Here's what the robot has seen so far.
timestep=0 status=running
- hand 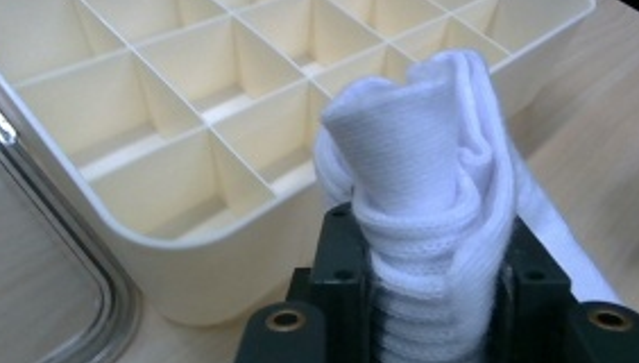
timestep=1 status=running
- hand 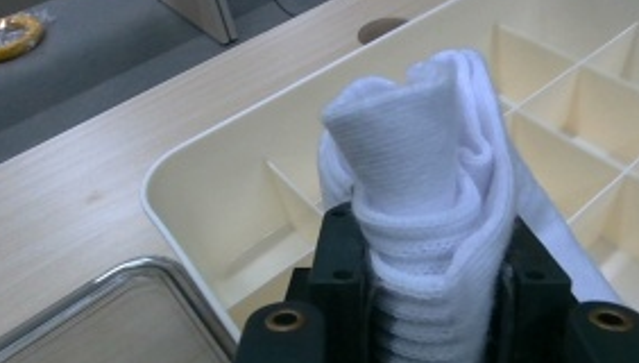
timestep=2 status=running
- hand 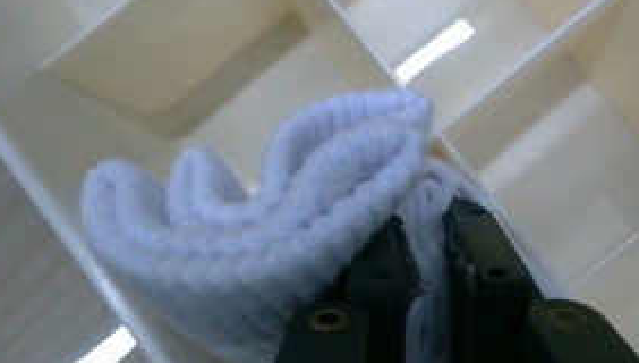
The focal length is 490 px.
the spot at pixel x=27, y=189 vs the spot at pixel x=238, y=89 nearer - the spot at pixel x=27, y=189
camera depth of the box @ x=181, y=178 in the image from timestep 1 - 23 cm
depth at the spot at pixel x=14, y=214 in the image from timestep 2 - 17 cm
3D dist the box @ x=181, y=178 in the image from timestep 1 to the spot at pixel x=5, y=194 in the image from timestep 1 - 18 cm
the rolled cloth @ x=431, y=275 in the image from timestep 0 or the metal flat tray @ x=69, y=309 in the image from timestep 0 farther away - the metal flat tray
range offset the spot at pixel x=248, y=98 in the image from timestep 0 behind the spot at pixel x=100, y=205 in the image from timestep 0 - 14 cm
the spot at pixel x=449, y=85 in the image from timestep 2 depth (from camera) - 15 cm
